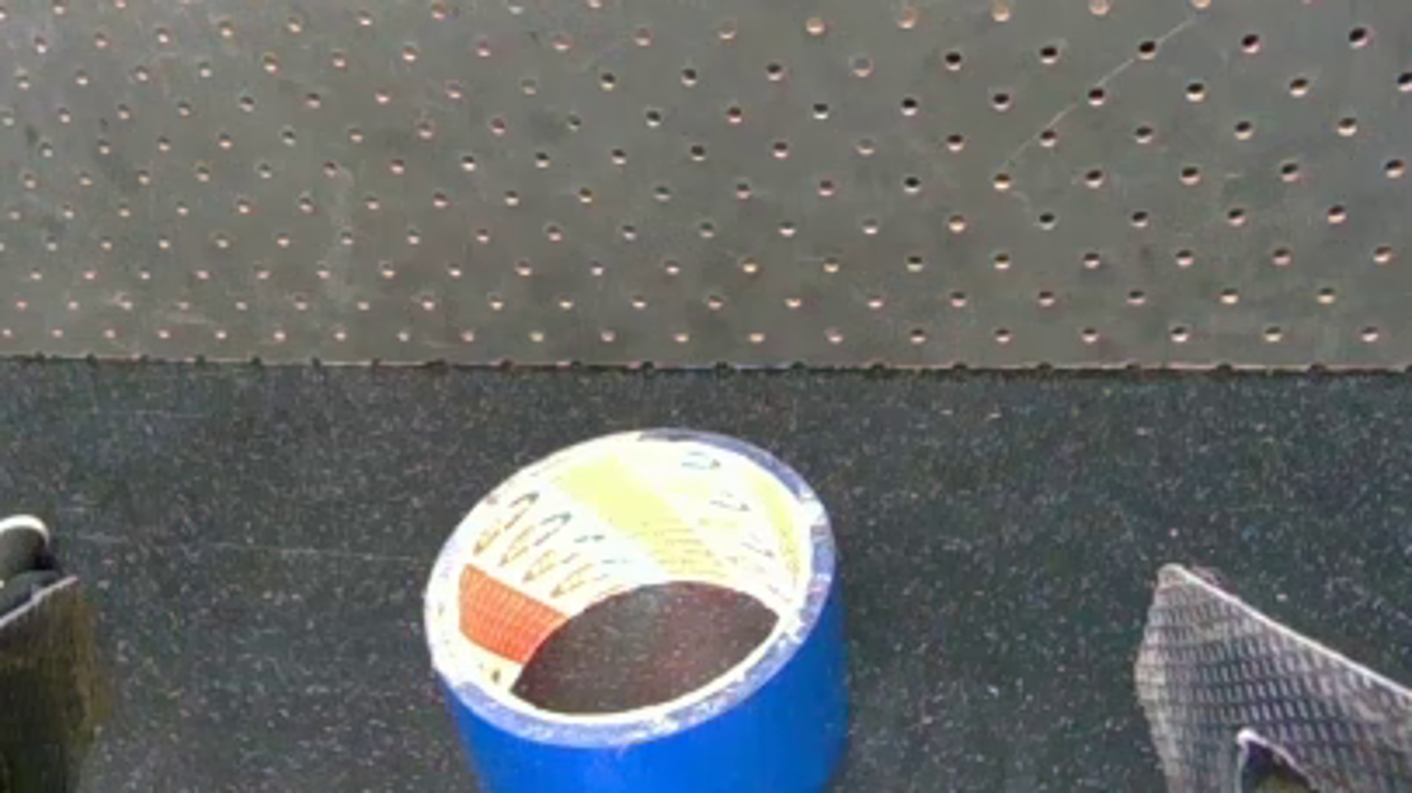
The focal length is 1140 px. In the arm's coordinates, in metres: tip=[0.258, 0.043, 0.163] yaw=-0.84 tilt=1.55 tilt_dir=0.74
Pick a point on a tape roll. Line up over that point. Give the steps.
Tape roll: pixel (652, 718)
Spot straight below the gripper: below the picture
Offset right in the picture ≈ -0.012 m
Offset up in the picture ≈ 0.072 m
Picture right, in the arm's axes = (cos(yaw), sin(yaw)) = (cos(-0.84), sin(-0.84)) = (0.667, -0.745)
Picture up, in the arm's axes = (-sin(yaw), cos(yaw)) = (0.745, 0.667)
Move = offset right · picture right + offset up · picture up = -0.012 · (0.667, -0.745) + 0.072 · (0.745, 0.667) = (0.046, 0.057) m
New position = tip + move = (0.258, 0.043) + (0.046, 0.057) = (0.304, 0.100) m
Distance to move = √(0.046² + 0.057²) = 0.073 m
Lined up before moving (within 0.02 m)? 0.073 ≥ 0.02, so no
